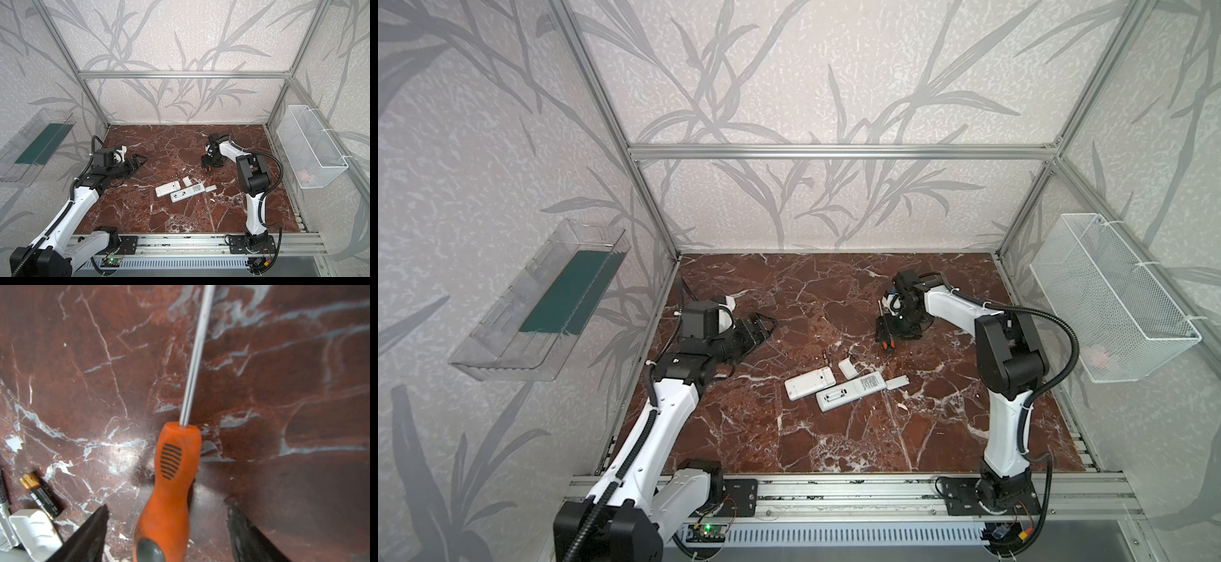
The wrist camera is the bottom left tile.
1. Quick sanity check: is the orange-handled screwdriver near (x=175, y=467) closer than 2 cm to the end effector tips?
No.
